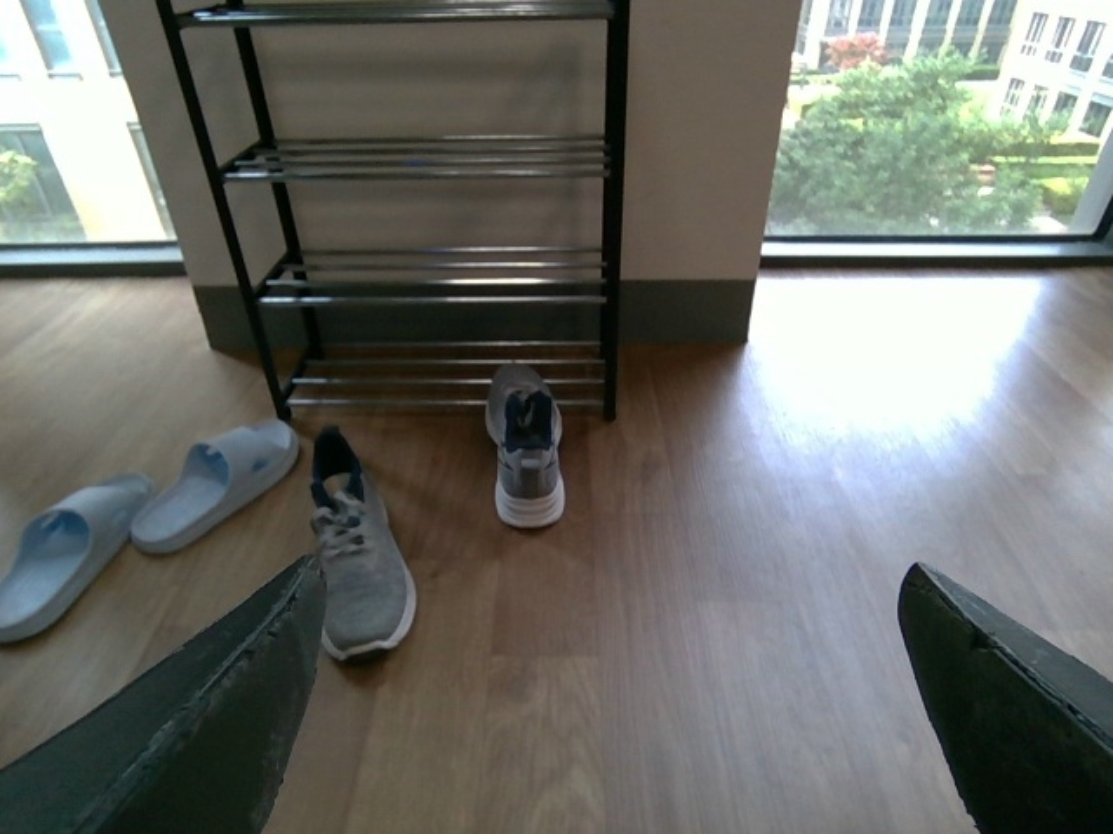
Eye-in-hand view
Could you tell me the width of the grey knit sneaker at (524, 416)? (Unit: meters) 0.074
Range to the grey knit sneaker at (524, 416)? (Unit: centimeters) 85.8
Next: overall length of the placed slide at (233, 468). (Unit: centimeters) 23.4
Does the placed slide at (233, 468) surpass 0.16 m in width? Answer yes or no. No.
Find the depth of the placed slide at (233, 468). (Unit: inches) 35.1
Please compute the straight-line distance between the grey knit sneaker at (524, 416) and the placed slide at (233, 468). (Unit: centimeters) 38.4
